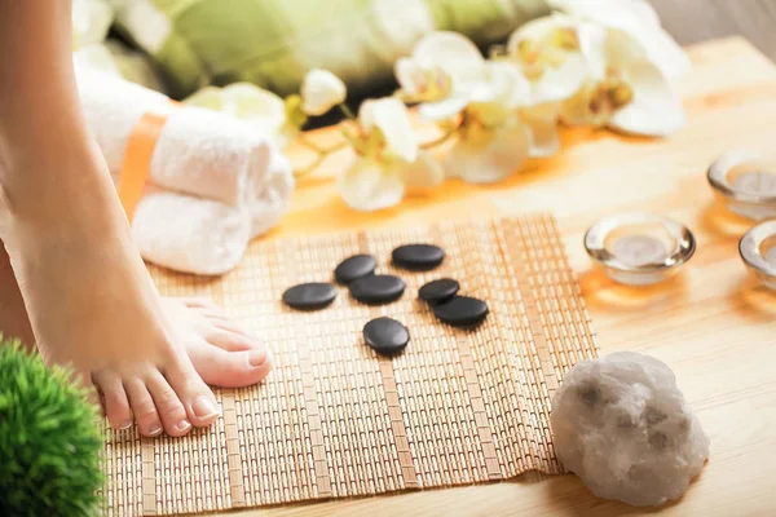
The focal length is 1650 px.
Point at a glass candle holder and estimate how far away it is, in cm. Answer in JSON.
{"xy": [639, 247], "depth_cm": 127.5}
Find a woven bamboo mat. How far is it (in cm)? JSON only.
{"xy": [365, 390], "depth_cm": 117.7}
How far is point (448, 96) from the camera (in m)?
1.39
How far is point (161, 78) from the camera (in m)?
1.49
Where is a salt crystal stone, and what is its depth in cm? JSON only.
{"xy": [627, 429], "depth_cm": 107.8}
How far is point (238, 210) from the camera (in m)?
1.30
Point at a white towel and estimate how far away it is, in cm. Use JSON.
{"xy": [192, 177], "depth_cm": 129.0}
